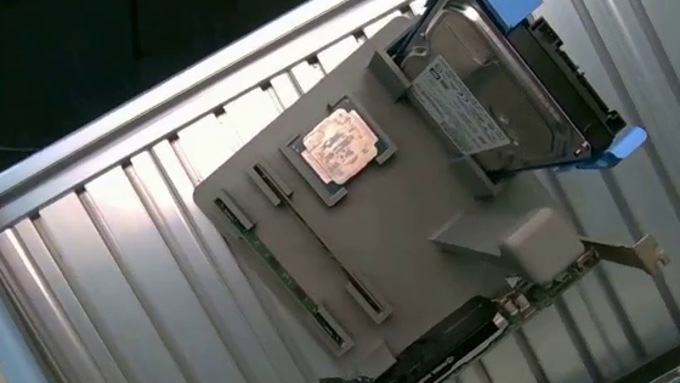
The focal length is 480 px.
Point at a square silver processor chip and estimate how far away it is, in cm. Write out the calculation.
Position in the image: (341, 146)
Edge pixels: (313, 170), (366, 124)
Span in the image = sqrt((366 - 313)^2 + (170 - 124)^2) = 70 px
True span: about 5.0 cm
Depth = focal length * true span / span in the image = 480 * 5.0 / 70 = 34.3 cm
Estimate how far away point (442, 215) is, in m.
0.358
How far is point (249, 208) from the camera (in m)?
0.353
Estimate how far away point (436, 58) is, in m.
0.263
